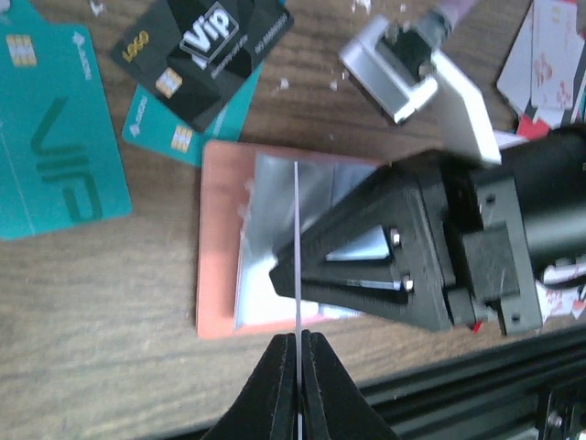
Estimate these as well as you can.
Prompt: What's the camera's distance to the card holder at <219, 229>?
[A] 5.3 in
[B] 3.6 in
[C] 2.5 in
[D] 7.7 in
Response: [D] 7.7 in

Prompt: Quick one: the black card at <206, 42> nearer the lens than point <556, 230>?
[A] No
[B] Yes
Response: [A] No

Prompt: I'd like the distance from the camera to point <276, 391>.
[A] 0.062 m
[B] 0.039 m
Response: [A] 0.062 m

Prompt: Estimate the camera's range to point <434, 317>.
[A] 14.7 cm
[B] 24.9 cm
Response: [A] 14.7 cm

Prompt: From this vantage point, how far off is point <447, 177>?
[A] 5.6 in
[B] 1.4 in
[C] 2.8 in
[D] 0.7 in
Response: [A] 5.6 in

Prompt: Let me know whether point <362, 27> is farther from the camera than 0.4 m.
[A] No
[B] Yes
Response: [A] No

